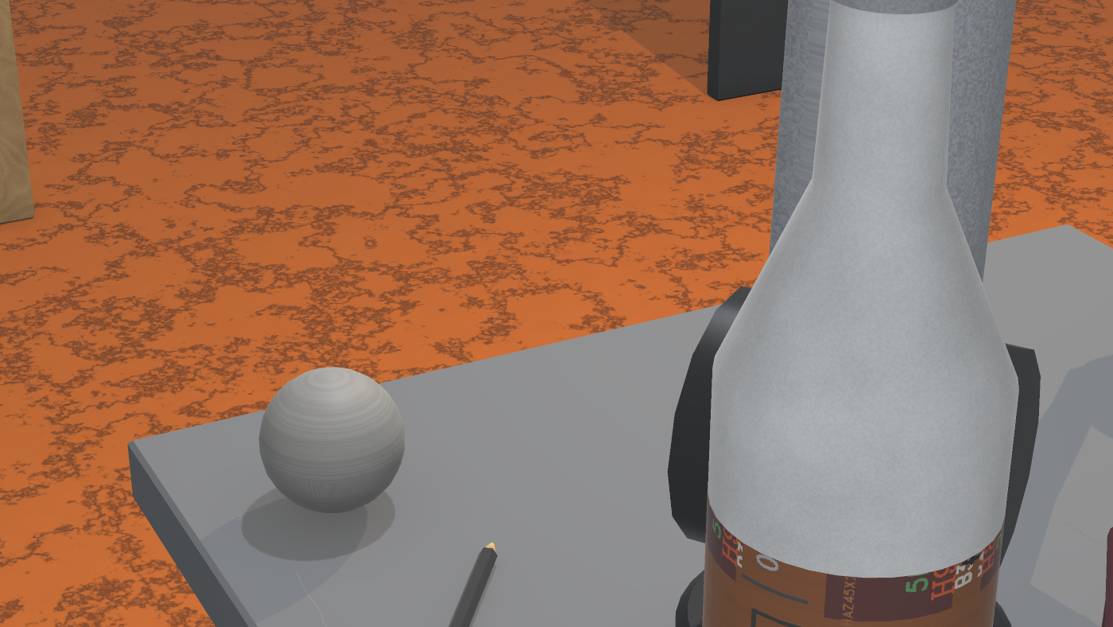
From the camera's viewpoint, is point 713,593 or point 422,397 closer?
point 713,593

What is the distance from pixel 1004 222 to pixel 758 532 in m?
2.512

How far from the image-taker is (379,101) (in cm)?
338.7

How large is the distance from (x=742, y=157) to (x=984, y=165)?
8.464 ft

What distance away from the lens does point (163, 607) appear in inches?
81.29

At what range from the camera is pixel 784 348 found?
1.608 feet

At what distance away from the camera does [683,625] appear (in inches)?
26.86

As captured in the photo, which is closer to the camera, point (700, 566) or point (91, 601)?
point (700, 566)

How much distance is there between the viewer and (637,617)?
745 mm

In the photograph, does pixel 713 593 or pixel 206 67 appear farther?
pixel 206 67

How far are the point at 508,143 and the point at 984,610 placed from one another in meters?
2.723

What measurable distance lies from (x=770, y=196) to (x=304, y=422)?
2.293m

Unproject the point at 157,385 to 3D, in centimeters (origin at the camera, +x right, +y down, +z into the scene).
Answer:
(-48.4, 8.7, 249.1)

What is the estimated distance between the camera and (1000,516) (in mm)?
514

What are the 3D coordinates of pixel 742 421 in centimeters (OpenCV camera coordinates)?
(4.5, 2.6, 49.9)

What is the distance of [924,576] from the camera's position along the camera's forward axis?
49.9cm

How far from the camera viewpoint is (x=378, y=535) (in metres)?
0.794
